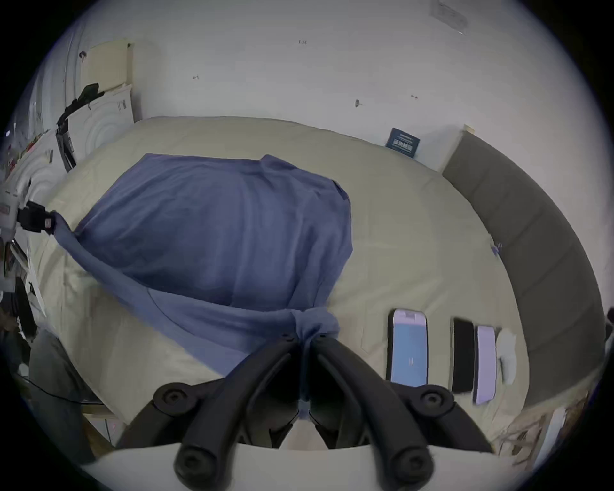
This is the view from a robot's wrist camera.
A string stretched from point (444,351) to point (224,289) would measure 35 cm.
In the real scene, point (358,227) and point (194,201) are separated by 32 cm, point to point.
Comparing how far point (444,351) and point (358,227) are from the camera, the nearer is point (444,351).
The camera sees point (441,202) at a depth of 49 cm.
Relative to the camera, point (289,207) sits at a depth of 32 cm.
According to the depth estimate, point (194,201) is 29 cm from the camera.
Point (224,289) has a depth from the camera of 21 cm.
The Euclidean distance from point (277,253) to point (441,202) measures 57 cm.
